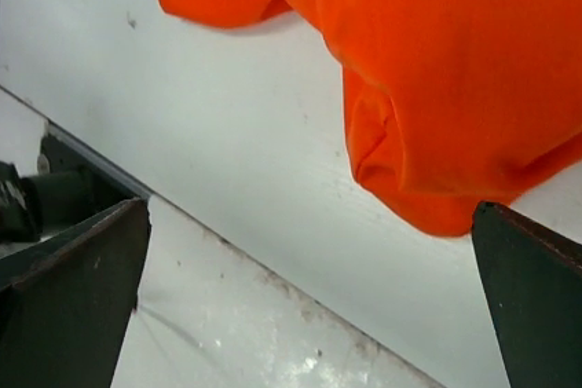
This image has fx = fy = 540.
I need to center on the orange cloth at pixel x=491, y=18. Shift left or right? Right.
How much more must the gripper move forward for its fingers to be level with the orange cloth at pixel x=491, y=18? About 0.077 meters.
